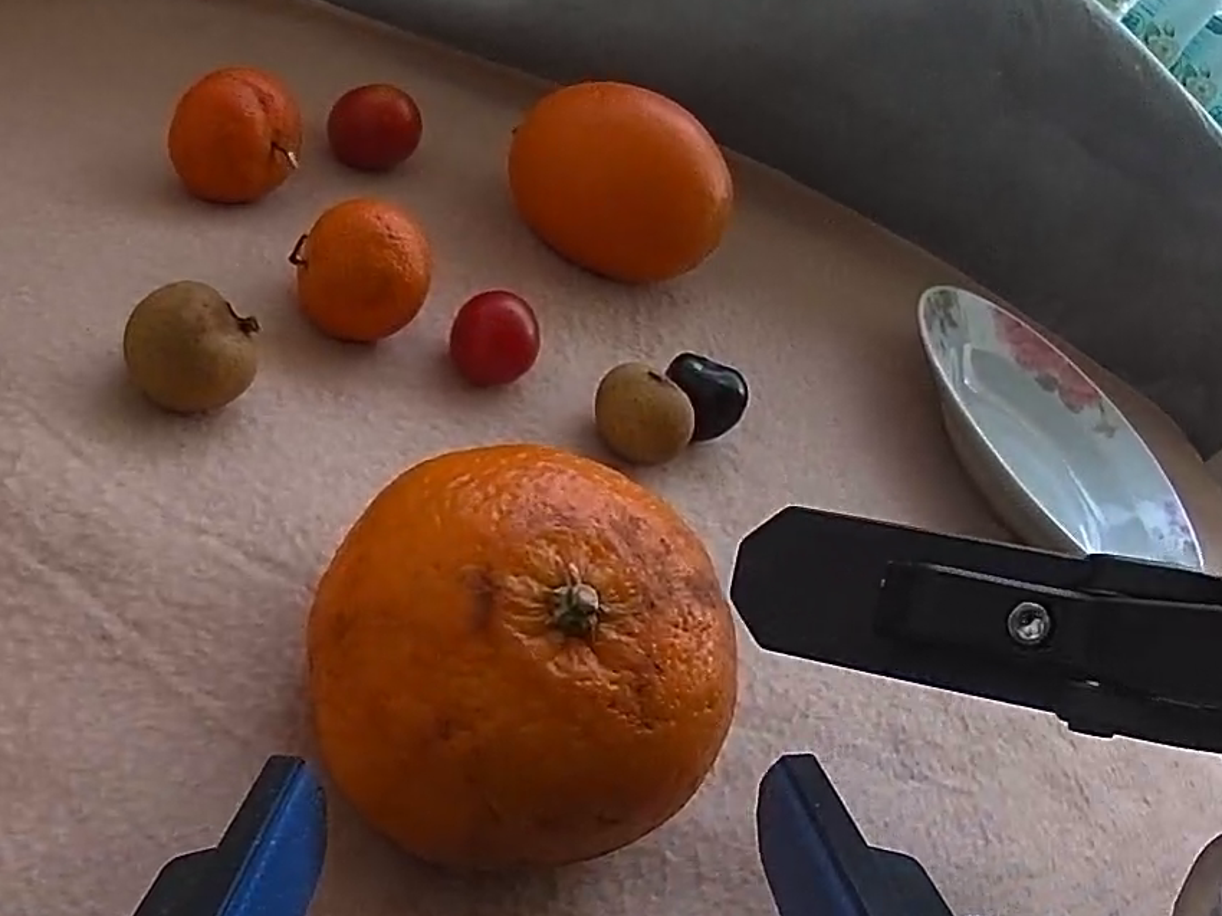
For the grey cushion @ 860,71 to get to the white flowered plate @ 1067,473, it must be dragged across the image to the right.
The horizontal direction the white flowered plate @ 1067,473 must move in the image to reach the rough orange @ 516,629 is left.
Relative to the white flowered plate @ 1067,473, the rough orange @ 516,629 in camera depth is closer.
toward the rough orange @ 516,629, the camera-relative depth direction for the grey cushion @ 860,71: closer
